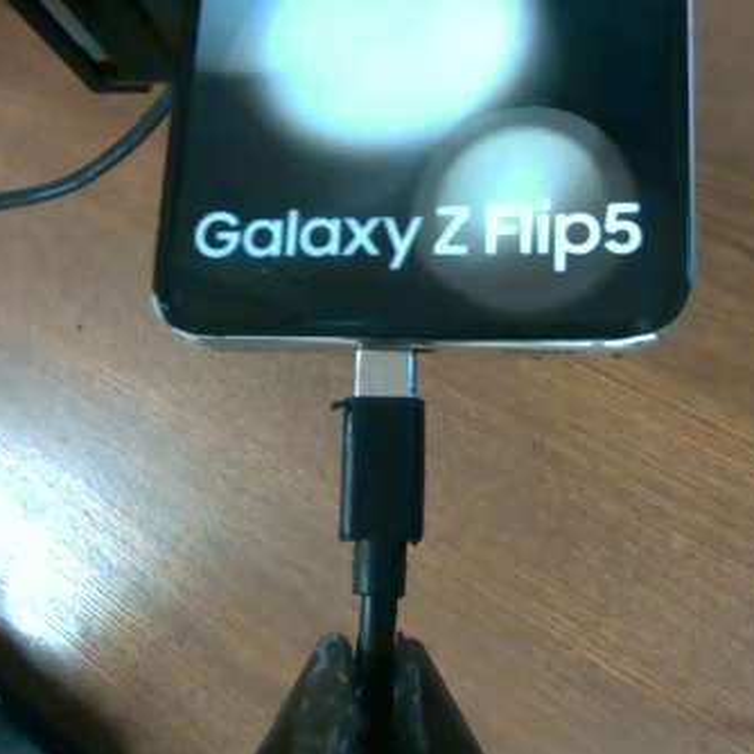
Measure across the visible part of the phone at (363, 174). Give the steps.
Real span ≈ 6.1 cm
Edge pixels: (168, 174), (691, 174)
Apparent span = 691 − 168 = 523 px
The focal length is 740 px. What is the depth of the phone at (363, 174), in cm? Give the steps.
Distance = focal length × real span / apparent span = 740 × 6.1 / 523 = 8.6 cm
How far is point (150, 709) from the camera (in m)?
0.323
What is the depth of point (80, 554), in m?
0.353
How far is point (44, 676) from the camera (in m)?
0.341
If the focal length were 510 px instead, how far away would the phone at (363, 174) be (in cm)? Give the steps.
Distance = focal length × real span / apparent span = 510 × 6.1 / 523 = 5.9 cm
